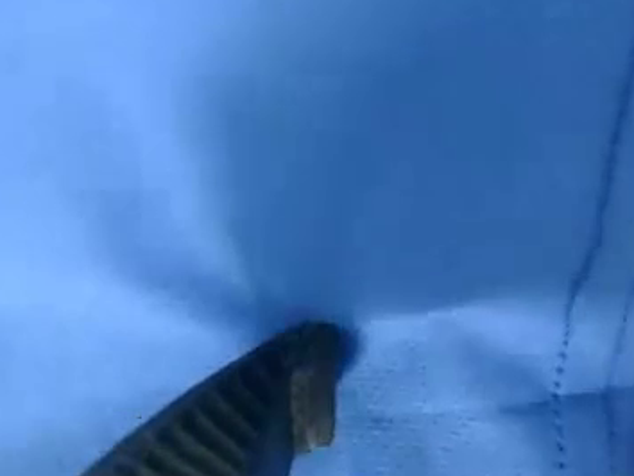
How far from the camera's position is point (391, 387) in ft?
0.41

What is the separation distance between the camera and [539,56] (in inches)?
3.89

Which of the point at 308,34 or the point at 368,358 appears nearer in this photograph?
the point at 308,34

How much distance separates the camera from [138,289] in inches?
4.86

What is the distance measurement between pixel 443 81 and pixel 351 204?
2.2 centimetres

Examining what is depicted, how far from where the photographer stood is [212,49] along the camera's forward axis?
105mm

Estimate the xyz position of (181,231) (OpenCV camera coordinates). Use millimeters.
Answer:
(-19, -1, 118)

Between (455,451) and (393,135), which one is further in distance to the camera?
(455,451)

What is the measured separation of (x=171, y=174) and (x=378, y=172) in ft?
0.09

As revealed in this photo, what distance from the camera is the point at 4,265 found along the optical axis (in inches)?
4.88

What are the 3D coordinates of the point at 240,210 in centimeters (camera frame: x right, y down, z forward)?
(-1.1, -0.4, 11.5)

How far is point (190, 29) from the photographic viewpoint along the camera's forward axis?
104 mm

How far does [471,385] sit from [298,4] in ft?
0.20

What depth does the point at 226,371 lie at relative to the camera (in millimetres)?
111

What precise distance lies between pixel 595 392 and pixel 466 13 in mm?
60

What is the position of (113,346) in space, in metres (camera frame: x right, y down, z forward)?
(-0.031, 0.017, 0.129)

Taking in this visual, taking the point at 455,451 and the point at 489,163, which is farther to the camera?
the point at 455,451

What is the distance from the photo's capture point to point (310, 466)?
0.13 m

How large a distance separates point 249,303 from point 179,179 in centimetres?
2.2

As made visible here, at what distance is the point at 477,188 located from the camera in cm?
10.8
